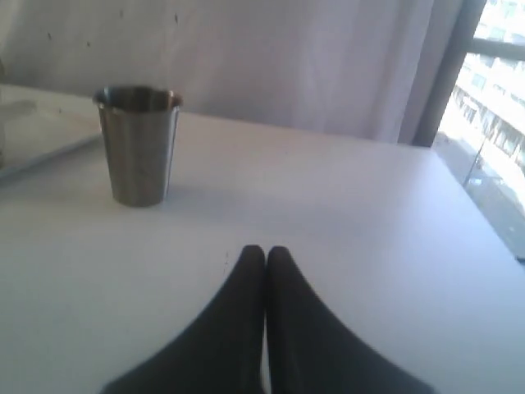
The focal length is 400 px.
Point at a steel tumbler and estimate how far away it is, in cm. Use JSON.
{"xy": [138, 145], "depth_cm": 41.2}
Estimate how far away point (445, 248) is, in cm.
46.3
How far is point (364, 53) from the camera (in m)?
0.71
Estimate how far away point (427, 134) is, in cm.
78.2
